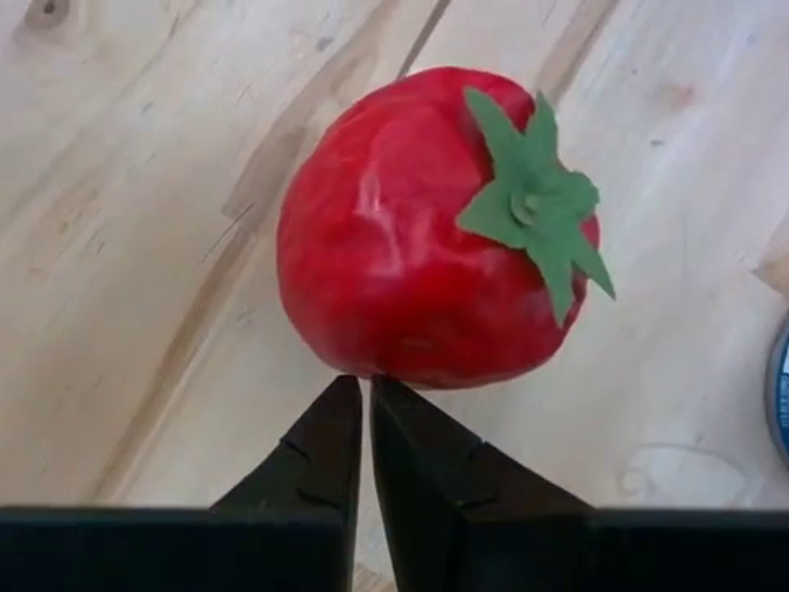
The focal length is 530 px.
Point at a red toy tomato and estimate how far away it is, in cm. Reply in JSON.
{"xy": [421, 303], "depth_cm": 9.0}
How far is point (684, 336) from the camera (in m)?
0.168
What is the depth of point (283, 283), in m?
0.111
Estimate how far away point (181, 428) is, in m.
0.140
